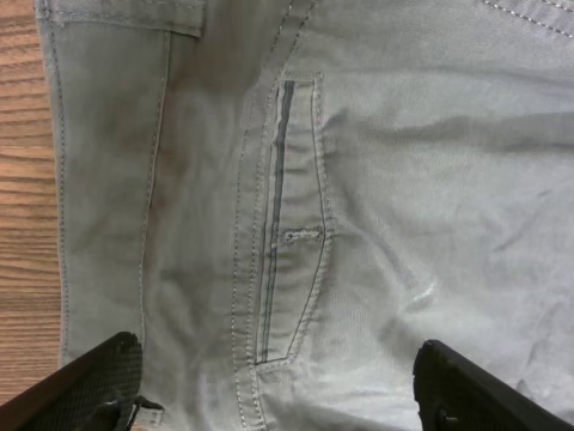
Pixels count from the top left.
- Distance of the grey fabric at (390, 192) from the gripper fingertips?
- The grey fabric at (390, 192) is 10.2 cm away.
